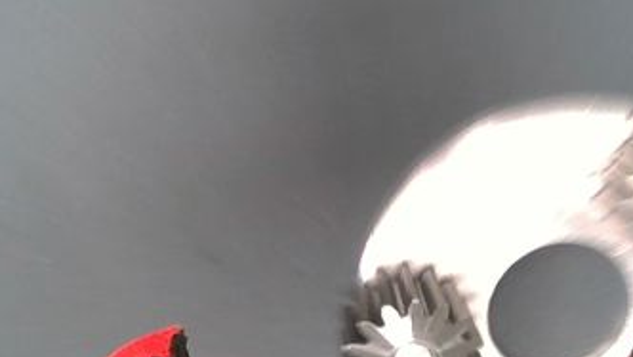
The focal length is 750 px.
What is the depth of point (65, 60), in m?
0.222
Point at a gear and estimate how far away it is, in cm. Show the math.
Pixel: (416, 342)
Opposite edges: (343, 353), (476, 328)
Size in the image = √((476 − 343)² + (353 − 328)²) = 135 px
True size ≈ 4.7 cm
Depth = focal length × true size / size in the image = 750 × 4.7 / 135 = 26.1 cm
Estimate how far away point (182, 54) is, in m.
0.224
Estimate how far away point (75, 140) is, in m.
0.231
